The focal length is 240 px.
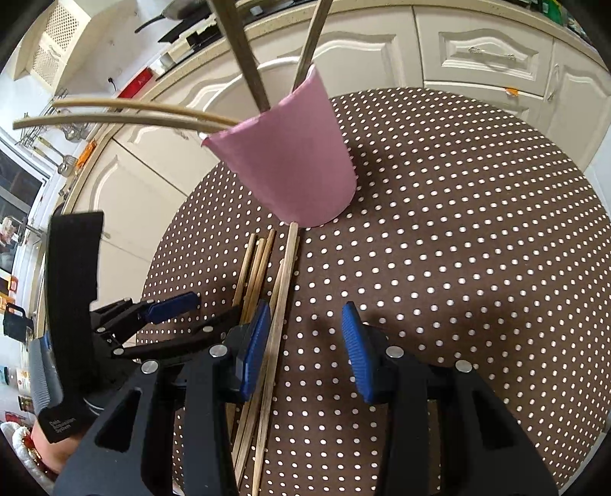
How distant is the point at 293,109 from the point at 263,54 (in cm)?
53.6

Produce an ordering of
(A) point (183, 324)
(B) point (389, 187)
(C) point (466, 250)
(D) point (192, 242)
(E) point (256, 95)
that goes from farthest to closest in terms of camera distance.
(D) point (192, 242) > (A) point (183, 324) > (B) point (389, 187) > (C) point (466, 250) > (E) point (256, 95)

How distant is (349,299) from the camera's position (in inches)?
6.05

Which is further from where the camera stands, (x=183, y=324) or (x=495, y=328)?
(x=183, y=324)

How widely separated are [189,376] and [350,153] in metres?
0.20

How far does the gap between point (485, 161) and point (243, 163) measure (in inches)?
7.52

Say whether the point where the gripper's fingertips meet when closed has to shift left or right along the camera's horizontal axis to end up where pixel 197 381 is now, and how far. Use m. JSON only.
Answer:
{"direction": "left", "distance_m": 0.035}

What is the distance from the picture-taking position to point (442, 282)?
13.4 cm

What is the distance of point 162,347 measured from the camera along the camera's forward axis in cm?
10.4

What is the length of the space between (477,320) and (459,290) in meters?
0.02

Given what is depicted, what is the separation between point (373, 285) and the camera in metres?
0.15

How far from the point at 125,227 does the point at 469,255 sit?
116.6 centimetres

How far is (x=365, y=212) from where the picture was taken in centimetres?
17.3

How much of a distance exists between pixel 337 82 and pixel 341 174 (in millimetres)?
510

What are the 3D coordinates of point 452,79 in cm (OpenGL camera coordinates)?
(36.7, 42.0, -38.4)

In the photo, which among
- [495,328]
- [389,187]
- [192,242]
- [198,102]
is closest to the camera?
[495,328]

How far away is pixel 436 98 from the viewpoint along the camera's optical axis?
188mm

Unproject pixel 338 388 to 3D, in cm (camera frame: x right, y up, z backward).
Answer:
(2.2, -9.1, -13.3)

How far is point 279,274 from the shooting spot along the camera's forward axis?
0.585 ft

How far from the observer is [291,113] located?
0.318 feet

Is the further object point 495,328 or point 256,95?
point 495,328

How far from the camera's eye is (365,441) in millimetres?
112

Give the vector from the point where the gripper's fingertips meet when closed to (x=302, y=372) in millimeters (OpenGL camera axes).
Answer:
(-3, -48, -17)

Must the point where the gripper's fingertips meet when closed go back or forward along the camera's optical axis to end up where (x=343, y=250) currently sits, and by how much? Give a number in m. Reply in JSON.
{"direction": "forward", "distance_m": 0.039}

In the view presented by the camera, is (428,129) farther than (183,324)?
No

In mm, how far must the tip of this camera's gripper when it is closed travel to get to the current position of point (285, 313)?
42

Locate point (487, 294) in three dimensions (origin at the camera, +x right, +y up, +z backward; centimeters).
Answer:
(11.9, -3.0, -11.8)
